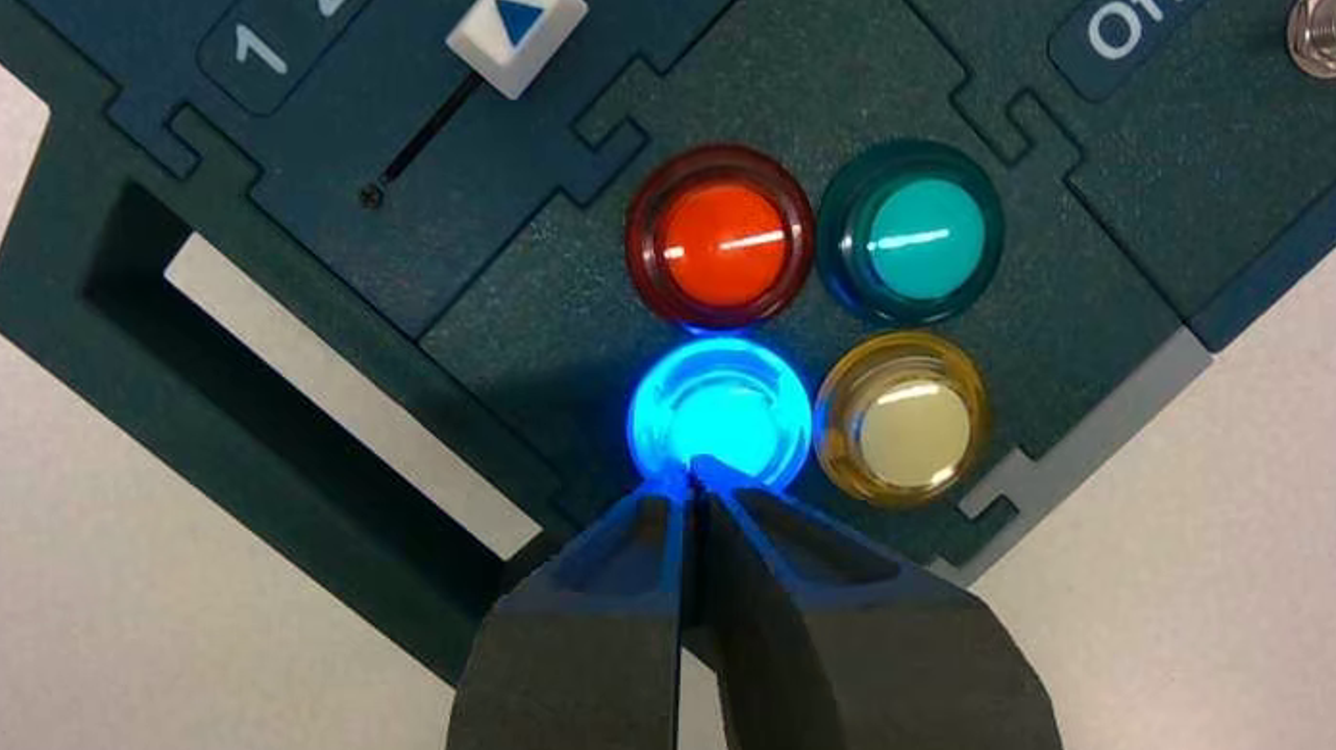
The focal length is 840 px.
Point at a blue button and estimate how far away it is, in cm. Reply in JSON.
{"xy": [719, 408], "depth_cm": 14.4}
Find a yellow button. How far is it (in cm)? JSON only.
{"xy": [902, 420], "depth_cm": 14.6}
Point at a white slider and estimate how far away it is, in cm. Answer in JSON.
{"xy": [518, 18], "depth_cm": 12.3}
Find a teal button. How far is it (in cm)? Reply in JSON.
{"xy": [910, 233], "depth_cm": 13.9}
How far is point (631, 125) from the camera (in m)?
0.141
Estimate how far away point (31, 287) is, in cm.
14.2
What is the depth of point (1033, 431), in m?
0.157
